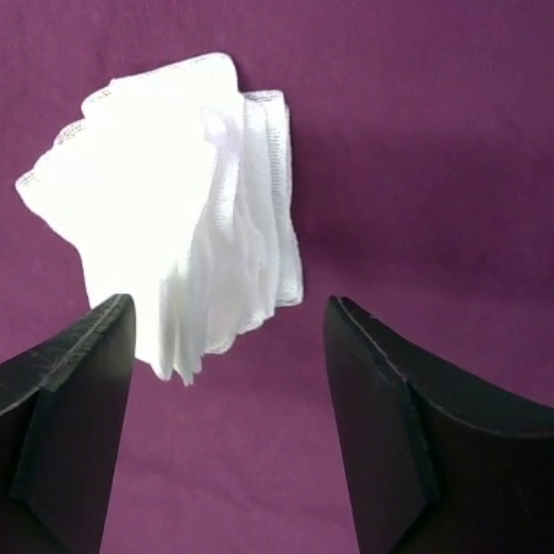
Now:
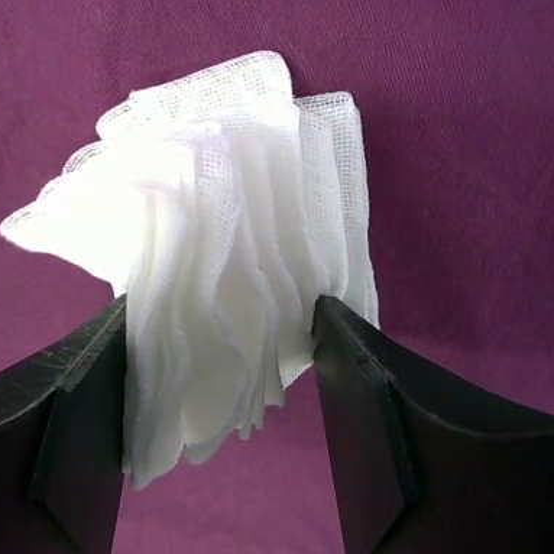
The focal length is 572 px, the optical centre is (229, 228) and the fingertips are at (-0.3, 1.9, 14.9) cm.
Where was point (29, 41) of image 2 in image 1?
[38, 31]
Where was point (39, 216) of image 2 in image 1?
[37, 181]
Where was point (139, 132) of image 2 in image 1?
[116, 110]
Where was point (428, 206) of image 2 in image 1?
[339, 189]
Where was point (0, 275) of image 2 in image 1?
out of view
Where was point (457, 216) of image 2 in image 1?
[362, 199]
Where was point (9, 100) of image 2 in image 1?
[16, 77]
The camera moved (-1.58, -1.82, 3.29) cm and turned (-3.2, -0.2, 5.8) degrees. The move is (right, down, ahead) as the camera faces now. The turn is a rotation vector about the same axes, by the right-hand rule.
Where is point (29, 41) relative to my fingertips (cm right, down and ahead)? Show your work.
Same point in image 1: (38, 31)
Lens distortion: small
Without the rotation = (38, 31) rotated by (3.2, 0.2, -5.8) degrees = (15, 16)
Shift in y = 16 − 41 = -25 px
Pixels from centre = 16 − 228 = -212 px
Depth = (focal length × move down − pixels from centre × move ahead) ÷ shift = (572 × (-1.82) − (-212) × 3.29) ÷ (-25) = (-1041.04 − (-697.48)) ÷ (-25) = -343.56 ÷ (-25) = 13.7 cm
Right of the camera = (x − centre x) × depth ÷ focal length = (29 − 229) × 13.7 ÷ 572 = -4.8 cm
Down from the camera = (y − centre y) × depth ÷ focal length = (41 − 228) × 13.7 ÷ 572 = -4.5 cm
Offset = (right, down, depth) − fingertips = (-4.8, -4.5, 13.7) − (-0.3, 1.9, 14.9) = (-4.5, -6.4, -1.2) cm
Would closing now pinch that exact spot? no
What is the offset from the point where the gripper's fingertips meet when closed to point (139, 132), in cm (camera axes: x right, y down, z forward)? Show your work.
Same point in image 1: (116, 110)
Lens distortion: small
Without the rotation = (116, 110) rotated by (3.2, 0.2, -5.8) degrees = (104, 89)
Shift in y = 89 − 132 = -43 px
Pixels from centre = 89 − 228 = -139 px
Depth = (focal length × move down − pixels from centre × move ahead) ÷ shift = (572 × (-1.82) − (-139) × 3.29) ÷ (-43) = (-1041.04 − (-457.31)) ÷ (-43) = -583.73 ÷ (-43) = 13.6 cm
Right of the camera = (x − centre x) × depth ÷ focal length = (139 − 229) × 13.6 ÷ 572 = -2.1 cm
Down from the camera = (y − centre y) × depth ÷ focal length = (132 − 228) × 13.6 ÷ 572 = -2.3 cm
Offset = (right, down, depth) − fingertips = (-2.1, -2.3, 13.6) − (-0.3, 1.9, 14.9) = (-1.8, -4.2, -1.3) cm
Would closing now pinch that exact spot? no
